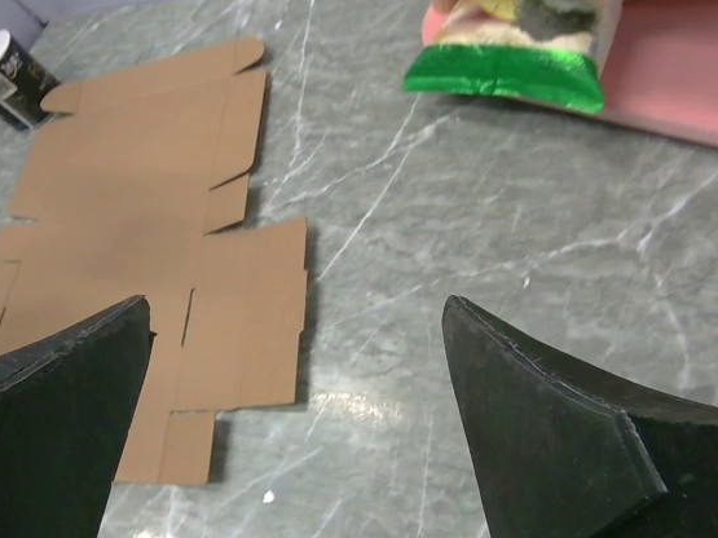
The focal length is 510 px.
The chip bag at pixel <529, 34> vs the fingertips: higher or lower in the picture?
higher
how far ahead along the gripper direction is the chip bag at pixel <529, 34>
approx. 301 mm
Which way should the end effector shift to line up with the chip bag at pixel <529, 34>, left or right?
right
